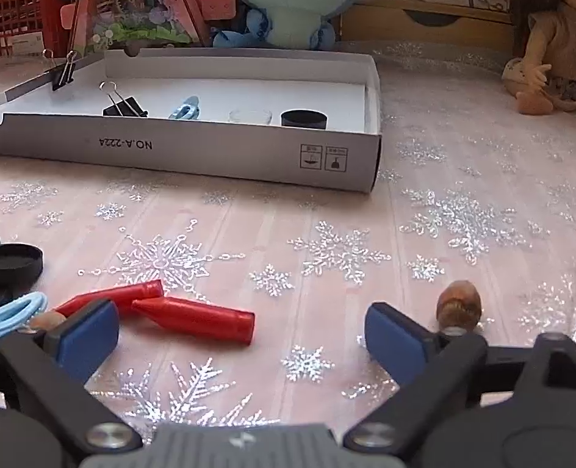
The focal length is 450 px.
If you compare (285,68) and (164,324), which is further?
(285,68)

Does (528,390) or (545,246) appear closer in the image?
(528,390)

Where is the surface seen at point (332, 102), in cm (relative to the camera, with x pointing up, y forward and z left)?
(11.5, 38.9, -4.0)

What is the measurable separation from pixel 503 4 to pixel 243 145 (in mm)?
463

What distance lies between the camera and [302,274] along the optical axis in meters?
0.200

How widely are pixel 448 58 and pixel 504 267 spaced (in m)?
0.387

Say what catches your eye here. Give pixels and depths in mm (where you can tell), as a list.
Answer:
- brown acorn-like nut [459,306]: 166 mm
- black binder clip [123,105]
- light blue plastic hair clip [6,317]: 136 mm
- small clear cup [250,116]
- black cap [305,119]

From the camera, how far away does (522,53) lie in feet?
1.570

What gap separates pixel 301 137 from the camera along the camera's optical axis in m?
0.244

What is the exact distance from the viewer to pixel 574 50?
409 millimetres

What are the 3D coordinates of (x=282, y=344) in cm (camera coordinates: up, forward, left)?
(-4.1, 16.7, 0.1)

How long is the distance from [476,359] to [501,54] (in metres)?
0.551

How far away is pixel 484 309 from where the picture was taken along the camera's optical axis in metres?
0.181

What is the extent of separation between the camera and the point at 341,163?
0.817 feet

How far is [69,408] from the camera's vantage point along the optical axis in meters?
0.061

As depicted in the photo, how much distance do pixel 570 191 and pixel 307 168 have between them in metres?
0.186

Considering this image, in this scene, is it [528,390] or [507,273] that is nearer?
[528,390]

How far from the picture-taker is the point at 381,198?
0.839 ft
